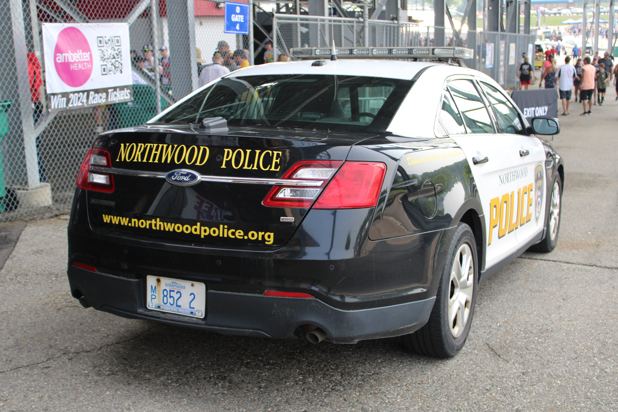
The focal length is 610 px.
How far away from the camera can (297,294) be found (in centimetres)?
264

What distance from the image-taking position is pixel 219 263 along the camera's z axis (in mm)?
2711

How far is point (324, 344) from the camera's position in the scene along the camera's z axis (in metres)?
3.59

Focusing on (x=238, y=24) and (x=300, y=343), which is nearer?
(x=300, y=343)

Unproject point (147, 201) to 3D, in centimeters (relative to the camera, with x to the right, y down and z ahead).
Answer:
(-76, -2, 286)

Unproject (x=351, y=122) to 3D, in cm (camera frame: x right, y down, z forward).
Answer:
(23, -45, 326)

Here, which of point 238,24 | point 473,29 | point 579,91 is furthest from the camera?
point 473,29

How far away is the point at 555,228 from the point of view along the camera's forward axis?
18.2 ft

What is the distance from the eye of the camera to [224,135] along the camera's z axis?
282 cm

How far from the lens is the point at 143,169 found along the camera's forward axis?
2.89 meters

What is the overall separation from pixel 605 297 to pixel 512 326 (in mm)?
1016

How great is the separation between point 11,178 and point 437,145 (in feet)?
18.2

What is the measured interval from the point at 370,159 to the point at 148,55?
11.5 m

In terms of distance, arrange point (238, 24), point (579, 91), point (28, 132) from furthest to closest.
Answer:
1. point (579, 91)
2. point (238, 24)
3. point (28, 132)

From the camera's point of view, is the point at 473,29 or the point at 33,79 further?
the point at 473,29

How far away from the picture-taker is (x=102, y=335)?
366cm

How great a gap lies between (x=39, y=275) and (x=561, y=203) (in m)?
5.75

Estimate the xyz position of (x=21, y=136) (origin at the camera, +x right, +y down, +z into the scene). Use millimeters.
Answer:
(-3256, -786, 6916)

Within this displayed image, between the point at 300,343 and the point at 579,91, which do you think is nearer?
the point at 300,343

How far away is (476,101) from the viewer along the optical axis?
13.5ft

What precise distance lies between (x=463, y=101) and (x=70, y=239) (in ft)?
8.16

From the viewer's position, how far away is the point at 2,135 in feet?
21.4

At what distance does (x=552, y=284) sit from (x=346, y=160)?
2.75 meters
